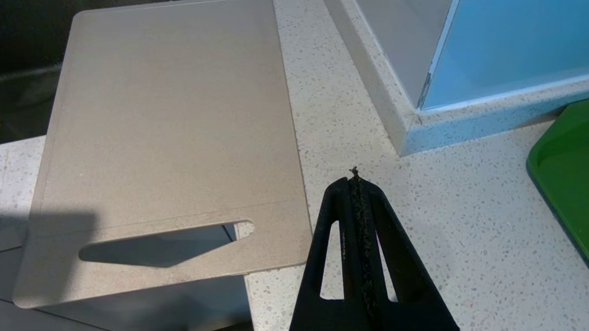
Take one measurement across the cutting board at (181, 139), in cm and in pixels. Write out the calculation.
True size ≈ 24.5 cm
Edge pixels: (41, 162), (292, 122)
Size in pixels = √((292 - 41)² + (162 - 122)²) = 254 px
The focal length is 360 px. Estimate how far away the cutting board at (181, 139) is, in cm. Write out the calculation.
Depth = focal length · true size / size in pixels = 360 · 24.5 / 254 = 34.7 cm
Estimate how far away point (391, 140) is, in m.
0.357
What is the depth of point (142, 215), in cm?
32.0
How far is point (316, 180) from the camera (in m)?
0.337
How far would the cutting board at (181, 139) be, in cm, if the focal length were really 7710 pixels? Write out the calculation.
Depth = focal length · true size / size in pixels = 7710 · 24.5 / 254 = 743.7 cm
